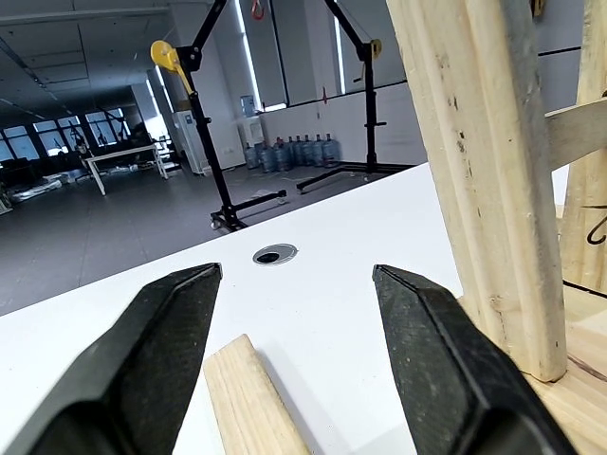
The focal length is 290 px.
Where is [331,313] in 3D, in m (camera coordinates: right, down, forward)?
(0.024, 0.057, 0.252)

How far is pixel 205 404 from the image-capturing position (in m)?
0.192

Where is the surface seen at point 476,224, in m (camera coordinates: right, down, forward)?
(0.070, -0.010, 0.117)

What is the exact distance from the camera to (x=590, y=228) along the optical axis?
178 mm

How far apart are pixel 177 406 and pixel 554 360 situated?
0.159 metres

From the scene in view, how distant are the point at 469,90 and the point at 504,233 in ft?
0.178

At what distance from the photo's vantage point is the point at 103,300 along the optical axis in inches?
13.31

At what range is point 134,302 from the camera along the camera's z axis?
66 millimetres

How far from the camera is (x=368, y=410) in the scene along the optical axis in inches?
6.74

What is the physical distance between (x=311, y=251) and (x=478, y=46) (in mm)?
288

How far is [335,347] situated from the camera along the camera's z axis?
0.713 feet

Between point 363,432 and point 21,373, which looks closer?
point 363,432

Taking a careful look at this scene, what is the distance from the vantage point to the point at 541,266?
0.368 feet

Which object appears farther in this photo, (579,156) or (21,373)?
(21,373)

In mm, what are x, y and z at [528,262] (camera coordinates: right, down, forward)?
(87, 5, 112)

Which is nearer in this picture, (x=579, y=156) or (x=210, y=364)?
(x=579, y=156)

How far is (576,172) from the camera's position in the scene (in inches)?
6.91

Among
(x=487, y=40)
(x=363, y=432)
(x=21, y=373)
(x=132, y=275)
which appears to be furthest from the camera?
(x=132, y=275)

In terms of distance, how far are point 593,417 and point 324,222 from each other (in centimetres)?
34.9

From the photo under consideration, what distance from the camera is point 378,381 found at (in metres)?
0.187

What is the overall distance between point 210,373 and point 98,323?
7.53 inches

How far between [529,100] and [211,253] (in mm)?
379

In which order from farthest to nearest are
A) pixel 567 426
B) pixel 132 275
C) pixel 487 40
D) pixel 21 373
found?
pixel 132 275, pixel 21 373, pixel 567 426, pixel 487 40
